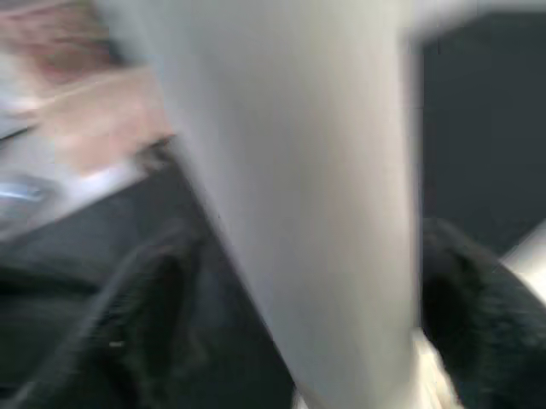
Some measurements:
* **farther one between point x=79, y=15 and point x=374, y=397:** Point x=79, y=15
* **camera range to point x=56, y=44:** 82.5 cm
* **spatial distance point x=258, y=251 to point x=298, y=345:** 2.5 cm
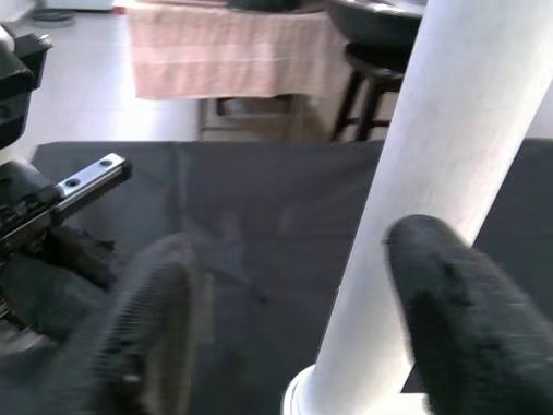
* **farther one between point x=88, y=179 and the stool near x=374, y=58:** The stool near x=374, y=58
* **camera range to point x=115, y=259:** 15.9 cm
* **spatial distance point x=283, y=328 to point x=43, y=39:** 23.0 cm
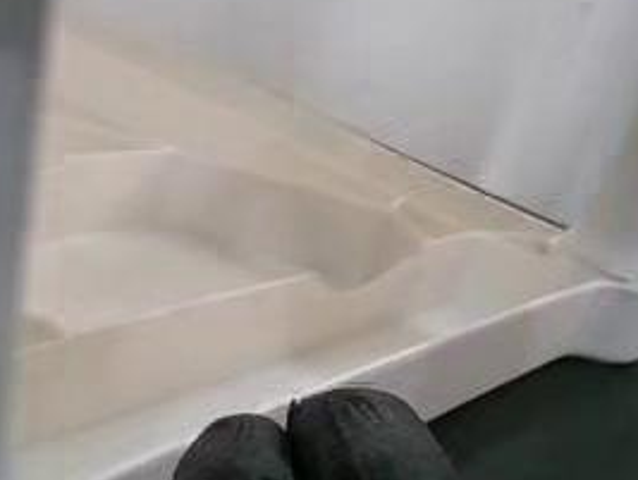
* **farther one between point x=132, y=103 and point x=99, y=149:** Point x=132, y=103
* **camera range to point x=201, y=218:** 38.7 cm
* **spatial distance point x=163, y=330 to point x=132, y=103:** 22.6 cm
